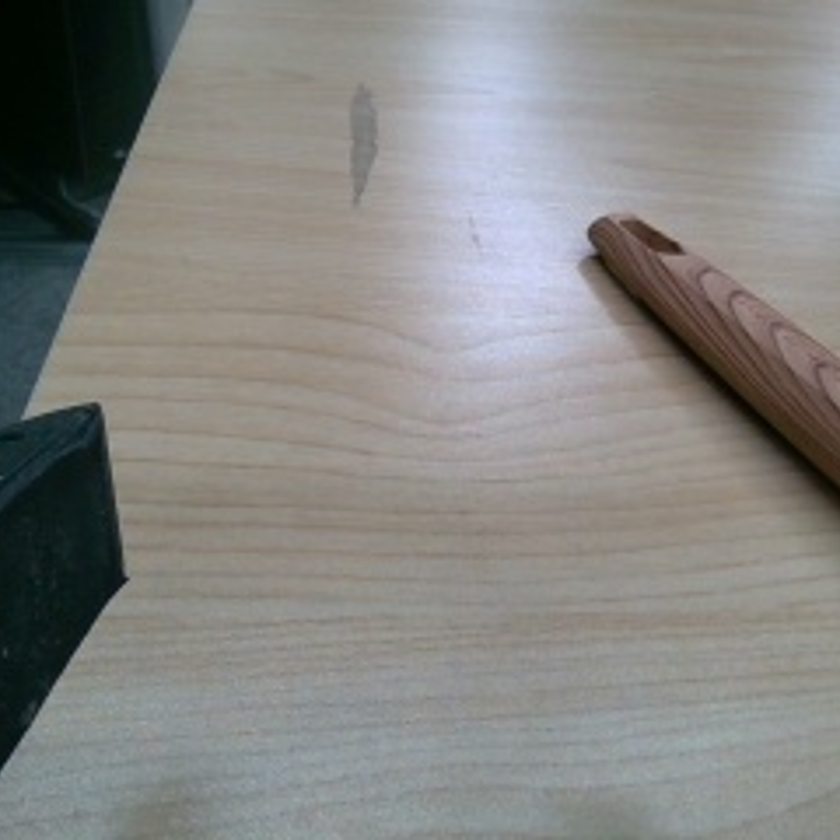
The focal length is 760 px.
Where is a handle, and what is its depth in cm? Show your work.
Position in the image: (796, 383)
Opposite edges: (724, 376), (781, 315)
Apparent span = √((781 - 724)² + (376 - 315)²) = 83 px
Real span ≈ 1.9 cm
Distance = focal length · real span / apparent span = 760 · 1.9 / 83 = 17.4 cm
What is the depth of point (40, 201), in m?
1.23
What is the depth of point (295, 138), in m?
0.26
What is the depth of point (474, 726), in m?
0.12
